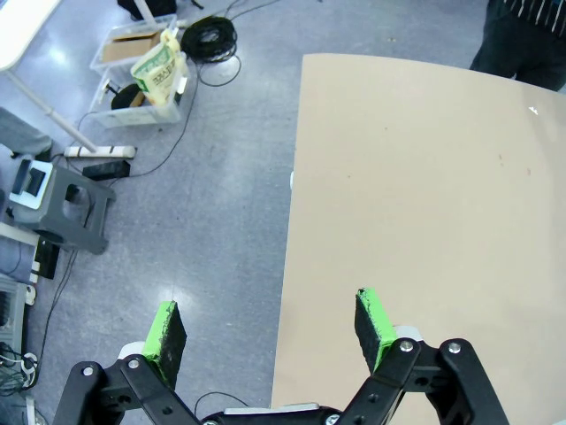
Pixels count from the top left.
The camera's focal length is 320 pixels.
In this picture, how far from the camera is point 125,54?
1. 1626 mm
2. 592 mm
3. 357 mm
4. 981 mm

1

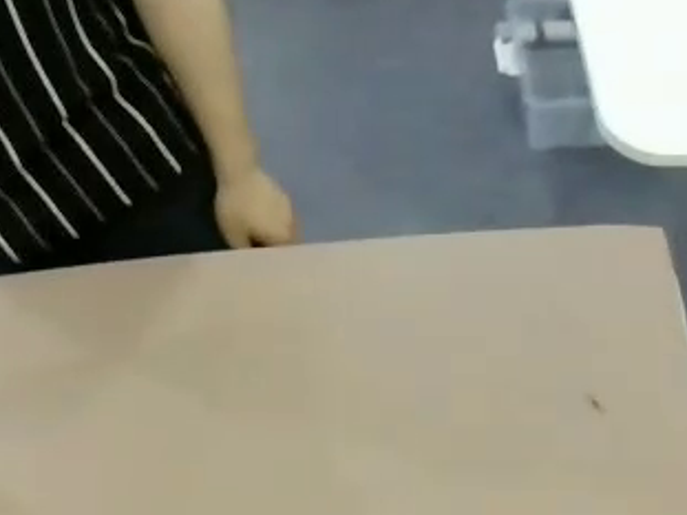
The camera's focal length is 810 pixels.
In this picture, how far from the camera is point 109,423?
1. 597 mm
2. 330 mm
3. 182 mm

1

